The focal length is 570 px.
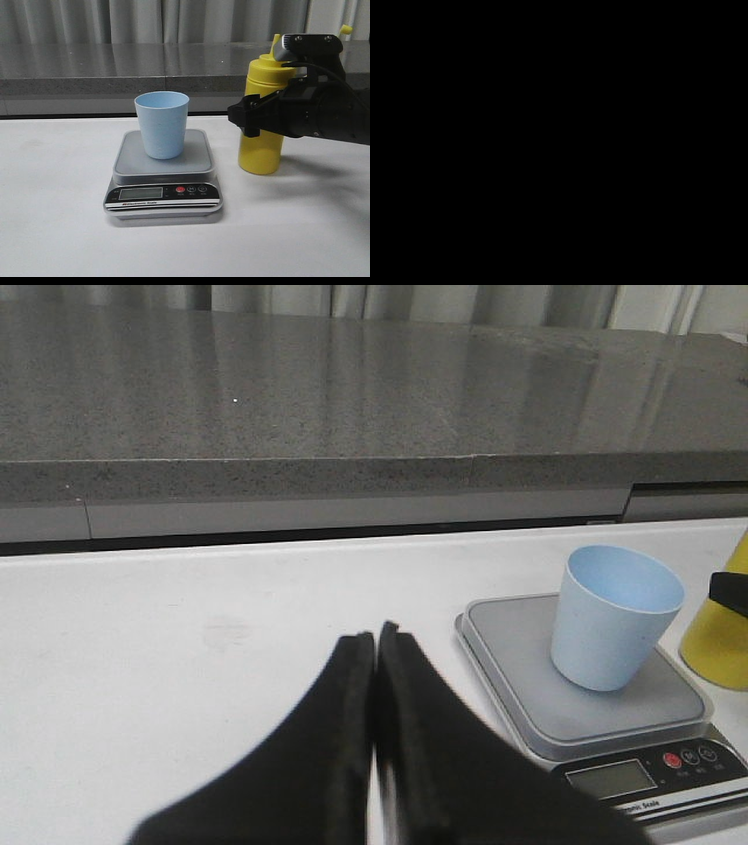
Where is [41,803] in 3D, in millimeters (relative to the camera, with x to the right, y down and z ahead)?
(-197, 157, 341)

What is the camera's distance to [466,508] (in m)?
0.638

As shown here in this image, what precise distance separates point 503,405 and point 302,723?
69.2 cm

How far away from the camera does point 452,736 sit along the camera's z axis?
78mm

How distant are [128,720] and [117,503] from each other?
0.742 ft

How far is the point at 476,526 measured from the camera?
0.655 meters

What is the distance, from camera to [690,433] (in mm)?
692

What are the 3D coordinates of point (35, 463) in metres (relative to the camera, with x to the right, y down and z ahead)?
(-0.289, -0.064, 0.492)

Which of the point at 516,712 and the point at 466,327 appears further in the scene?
the point at 466,327

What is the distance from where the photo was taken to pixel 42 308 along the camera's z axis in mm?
936

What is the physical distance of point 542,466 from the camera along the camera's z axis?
613 millimetres

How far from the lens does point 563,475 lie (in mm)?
625

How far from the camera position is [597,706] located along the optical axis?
0.396m

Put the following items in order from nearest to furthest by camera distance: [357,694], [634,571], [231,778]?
[231,778], [357,694], [634,571]

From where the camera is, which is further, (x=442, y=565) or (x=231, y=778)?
(x=442, y=565)

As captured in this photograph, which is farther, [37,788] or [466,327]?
[466,327]

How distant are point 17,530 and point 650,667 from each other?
0.555 metres

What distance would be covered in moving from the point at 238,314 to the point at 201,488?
0.603 meters

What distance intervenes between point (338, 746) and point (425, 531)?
0.570 metres

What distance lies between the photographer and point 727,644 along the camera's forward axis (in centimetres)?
45.3

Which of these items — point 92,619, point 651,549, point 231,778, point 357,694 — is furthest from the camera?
point 651,549

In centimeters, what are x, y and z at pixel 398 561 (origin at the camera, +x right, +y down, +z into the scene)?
(2.4, 2.2, 58.6)

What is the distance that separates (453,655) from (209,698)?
0.641 feet
